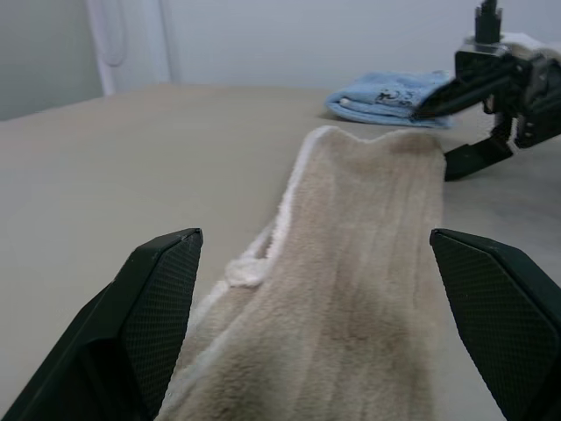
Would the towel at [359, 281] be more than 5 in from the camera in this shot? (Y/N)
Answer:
Y
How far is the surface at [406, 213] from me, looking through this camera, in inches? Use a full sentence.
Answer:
Measured from the camera, the surface at [406, 213] is 8.7 in away.
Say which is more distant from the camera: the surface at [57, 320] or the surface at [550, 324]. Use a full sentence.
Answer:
Of the surface at [57, 320] and the surface at [550, 324], the camera is farther from the surface at [57, 320].
